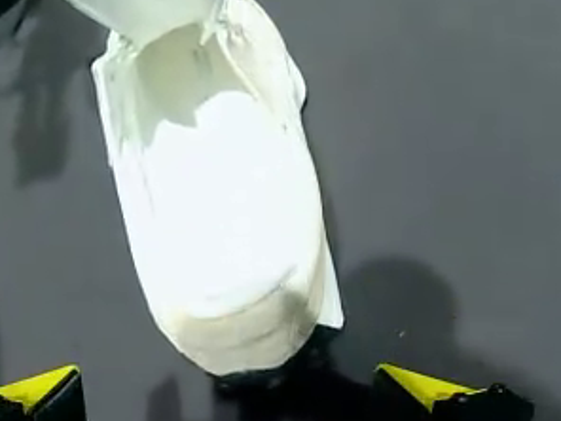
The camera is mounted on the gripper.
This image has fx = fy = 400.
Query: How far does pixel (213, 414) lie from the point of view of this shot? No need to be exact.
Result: 8 inches
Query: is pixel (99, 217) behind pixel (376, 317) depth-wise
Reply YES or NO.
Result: YES
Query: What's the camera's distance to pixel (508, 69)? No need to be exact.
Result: 11 inches
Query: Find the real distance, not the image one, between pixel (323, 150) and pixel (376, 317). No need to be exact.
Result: 4 inches
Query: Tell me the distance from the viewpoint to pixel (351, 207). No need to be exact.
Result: 9 inches
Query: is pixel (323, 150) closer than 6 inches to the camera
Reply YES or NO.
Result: NO
